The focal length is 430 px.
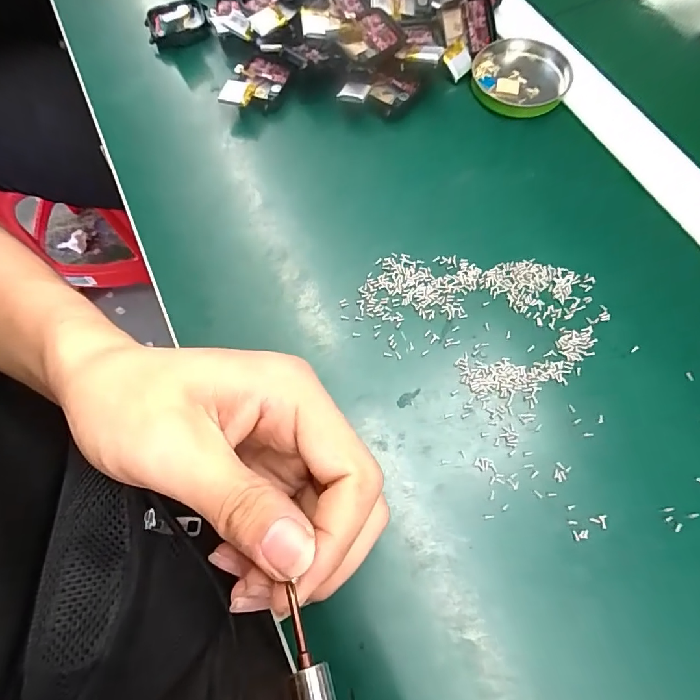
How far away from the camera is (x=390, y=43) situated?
278 mm

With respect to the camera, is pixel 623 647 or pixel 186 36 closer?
pixel 623 647

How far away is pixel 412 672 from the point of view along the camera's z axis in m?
0.180

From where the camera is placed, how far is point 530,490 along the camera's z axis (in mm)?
204

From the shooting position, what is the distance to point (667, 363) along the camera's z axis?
0.225m

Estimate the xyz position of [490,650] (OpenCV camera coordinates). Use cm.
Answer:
(6.0, 12.9, 18.2)

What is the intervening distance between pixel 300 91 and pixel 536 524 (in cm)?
29.9

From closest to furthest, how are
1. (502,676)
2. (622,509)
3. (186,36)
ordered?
(502,676) → (622,509) → (186,36)

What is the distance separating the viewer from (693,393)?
0.218 metres

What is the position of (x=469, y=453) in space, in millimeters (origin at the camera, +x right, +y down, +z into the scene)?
(59, 51, 211)

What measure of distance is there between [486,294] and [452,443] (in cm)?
8.8

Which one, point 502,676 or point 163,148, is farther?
point 163,148

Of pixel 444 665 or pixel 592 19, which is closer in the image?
pixel 444 665

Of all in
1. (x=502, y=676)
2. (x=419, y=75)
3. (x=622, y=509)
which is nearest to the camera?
(x=502, y=676)

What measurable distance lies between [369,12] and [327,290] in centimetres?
21.2

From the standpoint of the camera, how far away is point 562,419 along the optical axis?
0.216 meters

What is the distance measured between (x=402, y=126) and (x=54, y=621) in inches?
14.65

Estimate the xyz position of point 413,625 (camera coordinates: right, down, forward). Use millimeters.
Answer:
(28, 121, 187)

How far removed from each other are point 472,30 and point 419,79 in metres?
0.055

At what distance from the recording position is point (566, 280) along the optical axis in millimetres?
243

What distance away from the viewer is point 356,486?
0.126 meters

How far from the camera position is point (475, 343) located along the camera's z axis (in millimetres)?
231

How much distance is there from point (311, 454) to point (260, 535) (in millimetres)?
27
